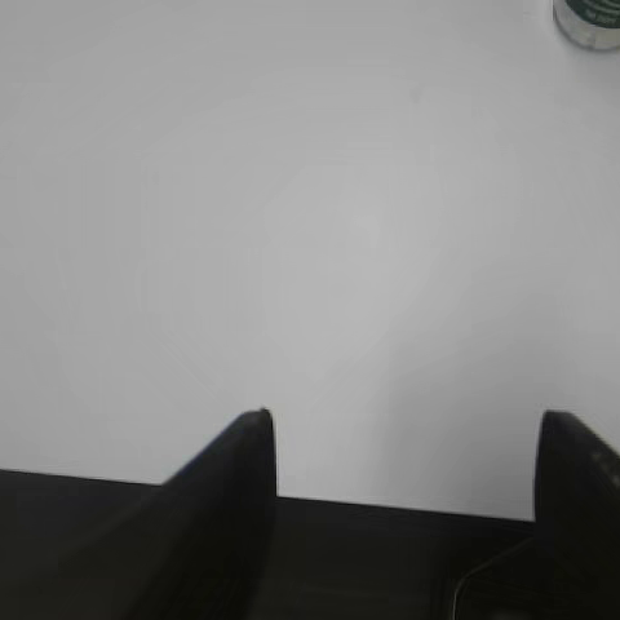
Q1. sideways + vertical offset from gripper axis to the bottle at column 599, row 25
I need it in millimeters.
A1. Right: 112 millimeters, then up: 85 millimeters.

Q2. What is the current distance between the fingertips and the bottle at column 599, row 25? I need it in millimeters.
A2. ~317 millimeters.

